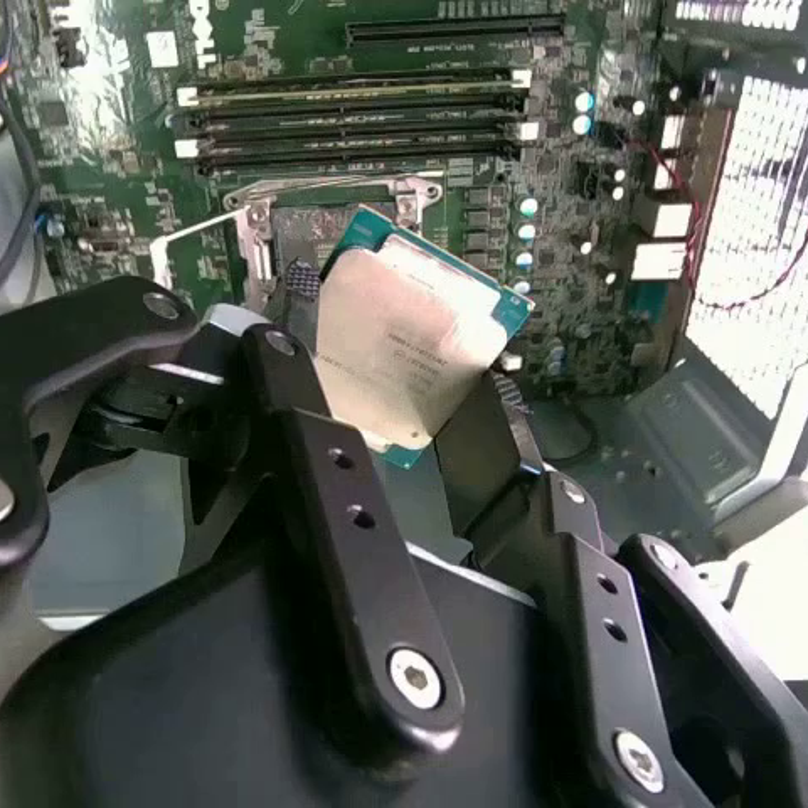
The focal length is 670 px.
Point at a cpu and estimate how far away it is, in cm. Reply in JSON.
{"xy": [413, 347], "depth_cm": 14.8}
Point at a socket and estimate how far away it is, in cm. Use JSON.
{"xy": [295, 236], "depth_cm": 32.2}
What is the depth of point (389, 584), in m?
0.07
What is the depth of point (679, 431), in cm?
28.6
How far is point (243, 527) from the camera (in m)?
0.09
